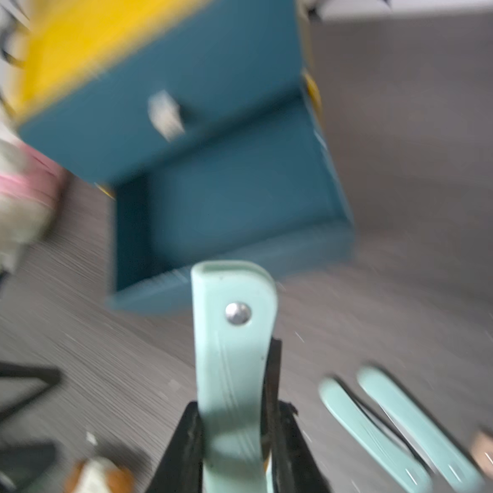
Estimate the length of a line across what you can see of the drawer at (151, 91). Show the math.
True size ~ 17.9 cm
Edge pixels: (18, 91), (299, 91)
Size in the image = 299 - 18 = 281 px
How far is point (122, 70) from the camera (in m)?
0.154
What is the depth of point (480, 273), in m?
0.252
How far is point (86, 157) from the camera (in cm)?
19.9
